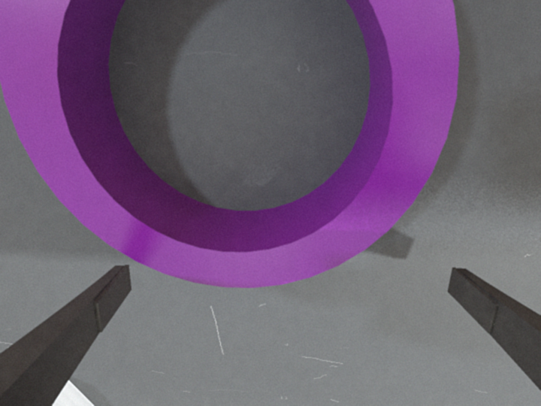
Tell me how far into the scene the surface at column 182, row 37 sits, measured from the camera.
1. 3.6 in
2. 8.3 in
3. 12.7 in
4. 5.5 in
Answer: 1.
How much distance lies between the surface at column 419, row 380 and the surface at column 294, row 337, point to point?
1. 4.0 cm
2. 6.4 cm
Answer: 2.
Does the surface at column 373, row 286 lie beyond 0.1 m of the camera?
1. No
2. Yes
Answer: 2.
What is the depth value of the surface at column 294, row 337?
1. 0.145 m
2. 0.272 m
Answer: 1.
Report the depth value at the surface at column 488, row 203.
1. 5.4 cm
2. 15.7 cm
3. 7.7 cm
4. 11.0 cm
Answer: 4.
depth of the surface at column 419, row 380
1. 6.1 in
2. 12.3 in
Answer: 1.
